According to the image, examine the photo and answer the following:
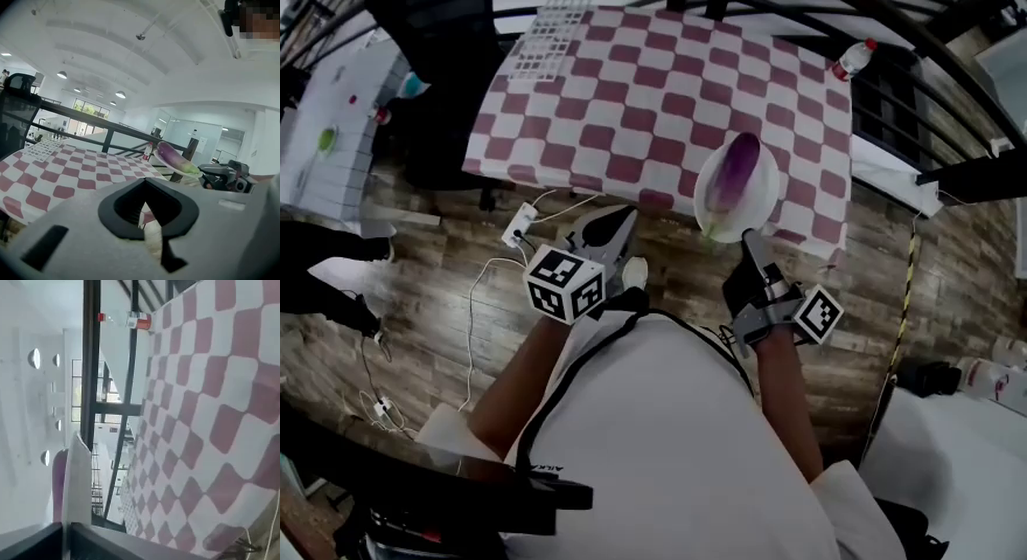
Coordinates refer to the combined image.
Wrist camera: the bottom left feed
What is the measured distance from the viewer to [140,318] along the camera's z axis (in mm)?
618

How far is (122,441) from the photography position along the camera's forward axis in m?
0.986

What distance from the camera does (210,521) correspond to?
32.0cm

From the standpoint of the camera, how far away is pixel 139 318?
617 millimetres

